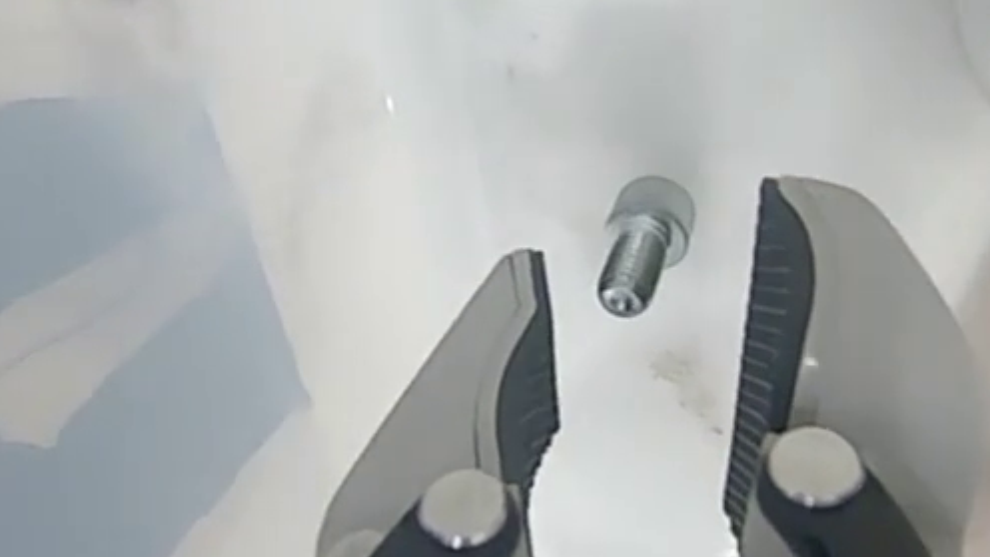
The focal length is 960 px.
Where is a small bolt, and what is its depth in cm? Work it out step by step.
Position in the image: (633, 244)
Endpoints: (627, 318), (662, 176)
Apparent span = √((662 - 627)² + (318 - 176)²) = 146 px
Actual span ≈ 2.2 cm
Depth = focal length · actual span / apparent span = 960 · 2.2 / 146 = 14.5 cm
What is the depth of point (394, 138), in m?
0.14
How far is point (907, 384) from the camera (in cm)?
9.9
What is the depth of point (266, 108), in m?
0.14
